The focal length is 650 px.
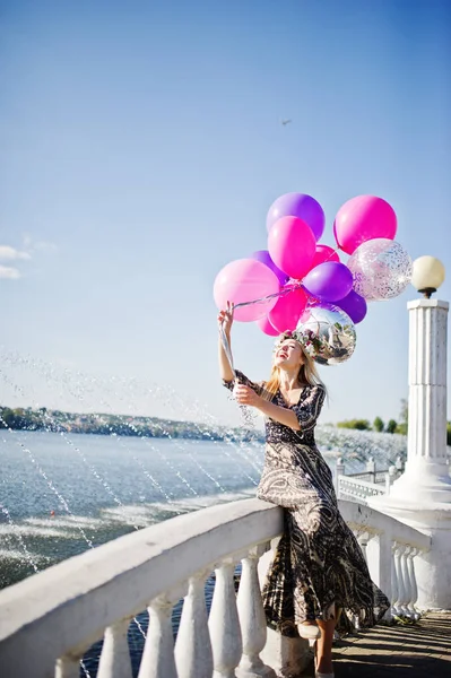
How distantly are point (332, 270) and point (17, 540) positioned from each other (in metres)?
11.5

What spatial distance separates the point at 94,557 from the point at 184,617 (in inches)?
27.7

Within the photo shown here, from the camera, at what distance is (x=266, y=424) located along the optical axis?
3.65 metres

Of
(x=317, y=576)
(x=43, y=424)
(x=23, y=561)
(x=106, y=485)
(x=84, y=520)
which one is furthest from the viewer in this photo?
(x=43, y=424)

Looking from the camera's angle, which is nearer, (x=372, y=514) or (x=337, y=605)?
(x=337, y=605)

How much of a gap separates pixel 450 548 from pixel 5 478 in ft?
74.0

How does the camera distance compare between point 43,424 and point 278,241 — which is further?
point 43,424

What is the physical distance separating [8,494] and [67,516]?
4.51 m

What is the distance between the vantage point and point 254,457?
6756cm

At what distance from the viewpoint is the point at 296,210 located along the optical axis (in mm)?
5008

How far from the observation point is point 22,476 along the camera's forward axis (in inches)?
1062

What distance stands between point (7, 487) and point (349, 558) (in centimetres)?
2114

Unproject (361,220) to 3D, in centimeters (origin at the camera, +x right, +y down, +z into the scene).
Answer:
(103, -90, 496)

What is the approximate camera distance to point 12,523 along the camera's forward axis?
15.7m

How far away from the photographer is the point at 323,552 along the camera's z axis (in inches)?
131

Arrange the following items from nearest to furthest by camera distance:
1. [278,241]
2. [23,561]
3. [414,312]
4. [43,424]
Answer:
[278,241]
[414,312]
[23,561]
[43,424]

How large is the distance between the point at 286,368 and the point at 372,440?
44.5 meters

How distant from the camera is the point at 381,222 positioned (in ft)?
16.3

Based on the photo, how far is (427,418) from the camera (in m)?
6.56

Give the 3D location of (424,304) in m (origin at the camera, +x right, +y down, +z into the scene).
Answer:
(1.99, -0.35, 6.52)

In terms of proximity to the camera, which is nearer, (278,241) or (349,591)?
(349,591)

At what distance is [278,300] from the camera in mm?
4758

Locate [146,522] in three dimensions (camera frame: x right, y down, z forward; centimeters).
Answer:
(-207, 480, 1698)
